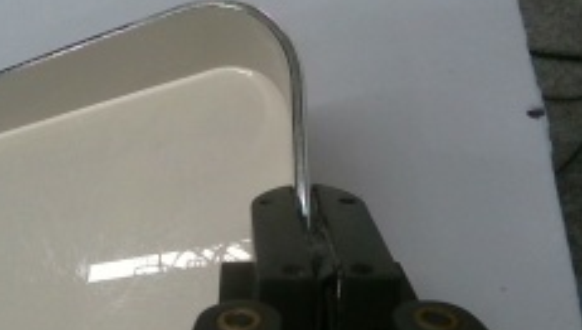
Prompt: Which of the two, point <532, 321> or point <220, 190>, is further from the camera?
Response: point <220, 190>

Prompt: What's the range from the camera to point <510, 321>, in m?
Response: 0.117 m

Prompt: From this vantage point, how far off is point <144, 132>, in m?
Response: 0.173 m

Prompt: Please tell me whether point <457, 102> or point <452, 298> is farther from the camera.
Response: point <457, 102>

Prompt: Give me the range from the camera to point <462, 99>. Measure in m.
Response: 0.144 m

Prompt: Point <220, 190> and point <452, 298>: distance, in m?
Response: 0.066 m

